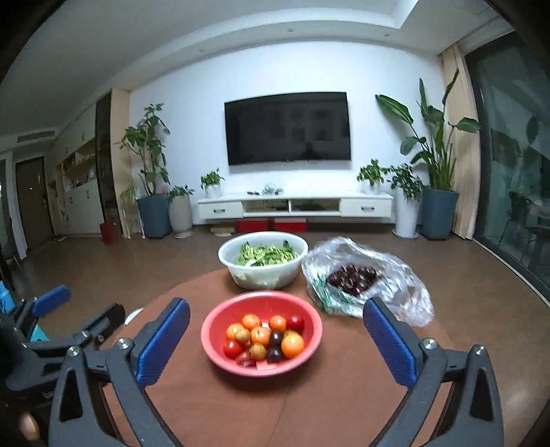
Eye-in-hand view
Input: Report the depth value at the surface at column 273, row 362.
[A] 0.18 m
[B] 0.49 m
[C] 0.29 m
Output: C
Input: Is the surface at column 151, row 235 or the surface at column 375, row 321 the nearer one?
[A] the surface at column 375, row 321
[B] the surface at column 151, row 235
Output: A
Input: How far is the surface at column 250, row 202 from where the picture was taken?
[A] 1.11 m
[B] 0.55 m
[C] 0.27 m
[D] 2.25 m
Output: D
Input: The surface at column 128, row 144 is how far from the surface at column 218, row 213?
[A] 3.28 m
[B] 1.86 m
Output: B
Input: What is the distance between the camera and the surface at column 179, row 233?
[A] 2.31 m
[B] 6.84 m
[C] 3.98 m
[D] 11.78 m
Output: A
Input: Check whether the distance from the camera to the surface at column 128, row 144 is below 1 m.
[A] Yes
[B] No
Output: B
